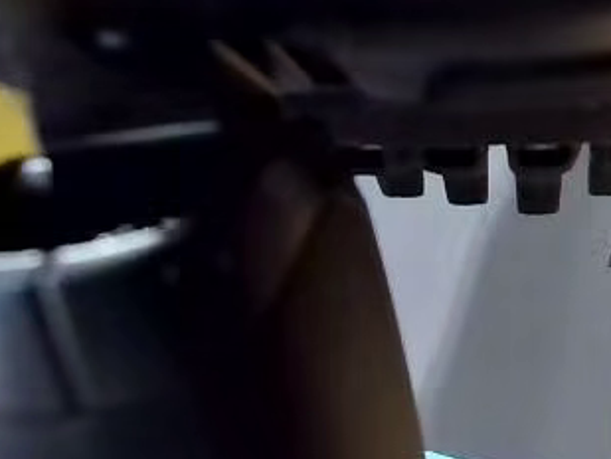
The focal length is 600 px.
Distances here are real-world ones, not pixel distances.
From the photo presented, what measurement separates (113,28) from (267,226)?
0.085ft

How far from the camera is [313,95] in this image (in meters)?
0.07

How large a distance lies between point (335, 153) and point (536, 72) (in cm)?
2.4

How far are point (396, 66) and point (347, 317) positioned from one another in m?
0.03

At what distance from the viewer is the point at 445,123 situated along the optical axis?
7.0 centimetres

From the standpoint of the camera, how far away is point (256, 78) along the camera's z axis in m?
0.06

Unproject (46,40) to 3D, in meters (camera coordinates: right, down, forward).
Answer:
(-0.025, -0.019, 0.068)

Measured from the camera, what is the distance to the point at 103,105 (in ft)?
0.22

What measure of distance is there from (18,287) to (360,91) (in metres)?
0.04

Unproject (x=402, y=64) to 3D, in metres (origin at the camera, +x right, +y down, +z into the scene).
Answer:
(0.010, -0.017, 0.060)

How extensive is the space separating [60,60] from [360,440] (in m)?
0.05

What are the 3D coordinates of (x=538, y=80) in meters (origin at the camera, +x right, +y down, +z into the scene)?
(0.024, -0.016, 0.060)

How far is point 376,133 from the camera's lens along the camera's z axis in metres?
0.07

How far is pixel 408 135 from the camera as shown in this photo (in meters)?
0.07

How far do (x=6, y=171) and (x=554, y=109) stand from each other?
58 millimetres

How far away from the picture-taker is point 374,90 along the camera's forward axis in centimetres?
6.5

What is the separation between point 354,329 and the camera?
0.06m

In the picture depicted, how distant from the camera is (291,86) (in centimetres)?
6.5
